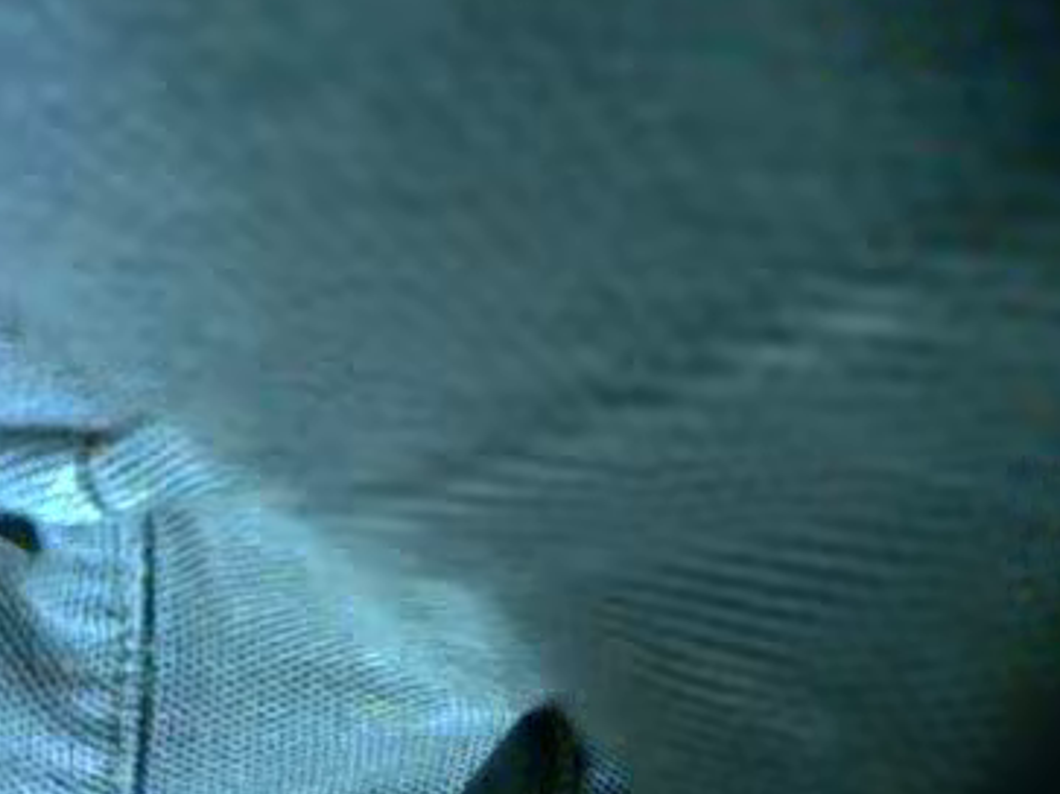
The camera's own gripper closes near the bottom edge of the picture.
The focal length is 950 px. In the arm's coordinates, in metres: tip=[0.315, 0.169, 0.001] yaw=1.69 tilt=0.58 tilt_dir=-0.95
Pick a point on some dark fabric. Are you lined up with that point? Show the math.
Dark fabric: pixel (722, 334)
Going straight down, the gripper lands at: (623, 763)
Error right in the picture ≈ -0.003 m
Error up in the picture ≈ 0.038 m
Picture right, in the arm's axes = (cos(yaw), sin(yaw)) = (cos(1.69), sin(1.69)) = (-0.119, 0.993)
Picture up, in the arm's axes = (-sin(yaw), cos(yaw)) = (-0.993, -0.119)
Move = error right × picture right + error up × picture up = -0.003 × (-0.119, 0.993) + 0.038 × (-0.993, -0.119) = (-0.037, -0.008) m
Goal = tip + move = (0.315, 0.169) + (-0.037, -0.008) = (0.278, 0.161) m
Distance to move = √((-0.037)² + (-0.008)²) = 0.038 m
Lined up (within 0.02 m)? 0.038 ≥ 0.02, so no
